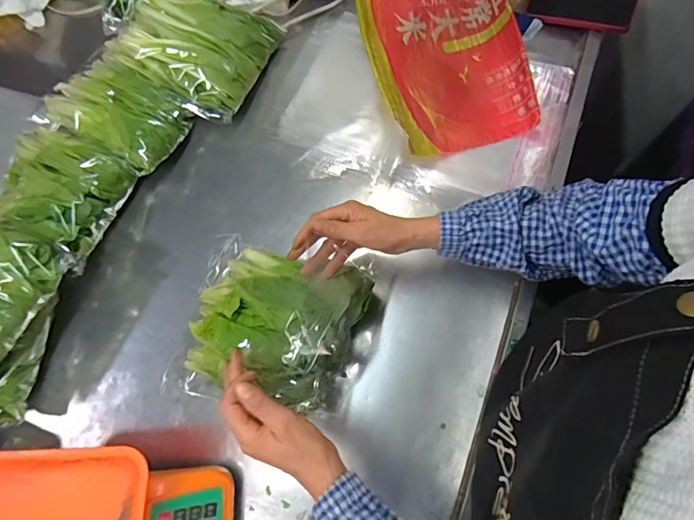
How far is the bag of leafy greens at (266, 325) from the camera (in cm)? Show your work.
Opposite edges: (191, 319), (351, 357)
Physical size ~ 19.4 cm
Apparent size = sqrt((351 - 191)**2 + (357 - 319)**2) = 164 px
Focal length ~ 440 px
Distance from the camera = focal length * physical size / apparent size = 440 * 19.4 / 164 = 52.0 cm
